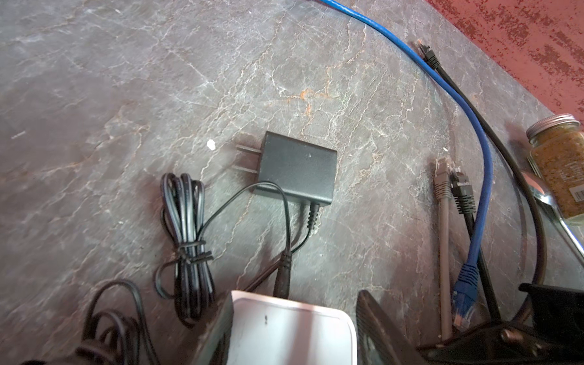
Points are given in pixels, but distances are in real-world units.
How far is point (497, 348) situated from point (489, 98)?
315 mm

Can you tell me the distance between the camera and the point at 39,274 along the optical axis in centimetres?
10.4

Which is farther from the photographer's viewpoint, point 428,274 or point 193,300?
point 428,274

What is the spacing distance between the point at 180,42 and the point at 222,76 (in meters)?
0.042

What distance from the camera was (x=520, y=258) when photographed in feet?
0.675

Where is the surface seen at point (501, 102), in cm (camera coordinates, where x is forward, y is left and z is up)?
(31.5, -30.5, 11.0)

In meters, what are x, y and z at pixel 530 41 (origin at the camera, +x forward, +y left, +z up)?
(0.370, -0.412, 0.228)

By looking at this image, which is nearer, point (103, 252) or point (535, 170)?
point (103, 252)

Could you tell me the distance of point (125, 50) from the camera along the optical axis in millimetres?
160

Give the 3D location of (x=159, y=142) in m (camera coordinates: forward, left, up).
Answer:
(0.143, 0.085, 0.024)

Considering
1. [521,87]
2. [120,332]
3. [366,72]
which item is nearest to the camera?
[120,332]

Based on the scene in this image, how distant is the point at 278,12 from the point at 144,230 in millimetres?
233

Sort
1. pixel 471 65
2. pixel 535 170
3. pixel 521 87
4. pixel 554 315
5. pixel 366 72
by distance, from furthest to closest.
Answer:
pixel 521 87 → pixel 471 65 → pixel 535 170 → pixel 366 72 → pixel 554 315

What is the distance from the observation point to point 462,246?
0.621ft

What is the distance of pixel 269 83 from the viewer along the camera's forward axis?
0.626ft

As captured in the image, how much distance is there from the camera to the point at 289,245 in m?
0.140

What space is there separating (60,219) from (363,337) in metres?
0.152

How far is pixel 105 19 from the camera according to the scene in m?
0.165

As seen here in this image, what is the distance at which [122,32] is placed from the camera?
165 millimetres

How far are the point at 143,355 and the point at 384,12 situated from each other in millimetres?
415

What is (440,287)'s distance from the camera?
0.546ft

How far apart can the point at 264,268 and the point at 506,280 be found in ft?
0.698

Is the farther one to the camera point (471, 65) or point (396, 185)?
point (471, 65)
